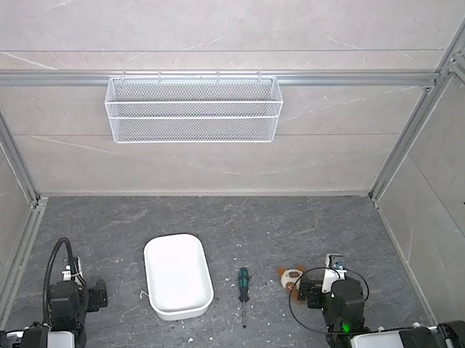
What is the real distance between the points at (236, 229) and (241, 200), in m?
0.128
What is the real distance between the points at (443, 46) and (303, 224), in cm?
57.7
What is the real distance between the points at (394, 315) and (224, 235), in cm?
50.7
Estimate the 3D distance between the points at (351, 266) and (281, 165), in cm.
38.1
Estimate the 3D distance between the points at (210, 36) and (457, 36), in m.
0.593
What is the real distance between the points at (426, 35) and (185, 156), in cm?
69.1
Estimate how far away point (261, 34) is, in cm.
86.1
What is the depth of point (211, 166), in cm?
117.4
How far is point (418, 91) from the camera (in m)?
0.986
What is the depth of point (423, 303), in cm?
102.9
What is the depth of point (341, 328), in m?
0.734
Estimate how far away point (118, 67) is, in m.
0.919
